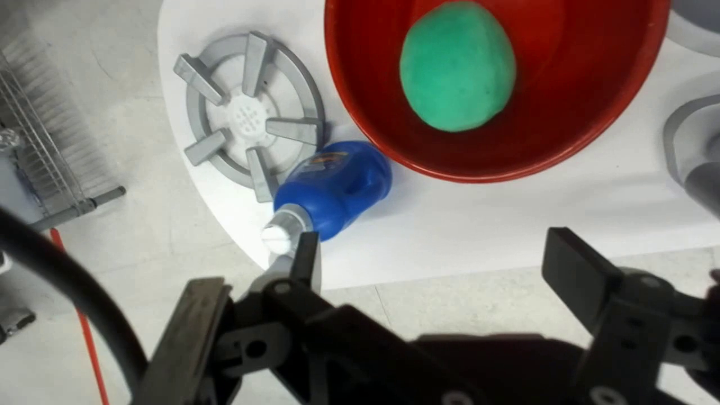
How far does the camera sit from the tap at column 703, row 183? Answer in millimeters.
Approx. 231 mm
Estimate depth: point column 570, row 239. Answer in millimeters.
Approx. 146 mm
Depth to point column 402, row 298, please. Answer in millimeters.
Approx. 958 mm
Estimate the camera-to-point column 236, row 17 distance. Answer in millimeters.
Approx. 344 mm
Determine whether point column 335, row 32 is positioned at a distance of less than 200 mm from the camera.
No
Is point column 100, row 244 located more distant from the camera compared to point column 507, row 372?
Yes
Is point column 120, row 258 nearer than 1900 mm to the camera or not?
Yes
